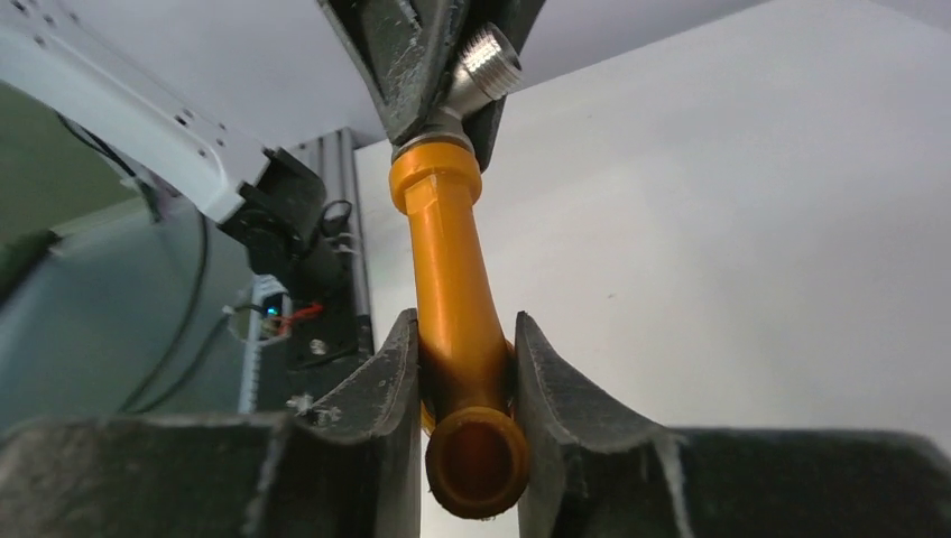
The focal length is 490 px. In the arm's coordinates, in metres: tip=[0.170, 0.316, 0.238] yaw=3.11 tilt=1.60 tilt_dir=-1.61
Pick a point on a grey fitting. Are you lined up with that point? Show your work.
Grey fitting: at (487, 73)
Going straight down, the gripper lands at: (474, 324)
Offset right in the image ≈ 0.017 m
Offset up in the image ≈ 0.051 m
Image right, in the arm's axes = (cos(yaw), sin(yaw)) = (cos(3.11), sin(3.11)) = (-1.000, 0.032)
Image up, in the arm's axes = (-sin(yaw), cos(yaw)) = (-0.032, -1.000)
Move = offset right × image right + offset up × image up = 0.017 × (-1.000, 0.032) + 0.051 × (-0.032, -1.000) = (-0.019, -0.050) m
New position = tip + move = (0.170, 0.316) + (-0.019, -0.050) = (0.151, 0.266) m
Distance to move = √((-0.019)² + (-0.050)²) = 0.053 m
Lined up (within 0.02 m)? 0.053 ≥ 0.02, so no
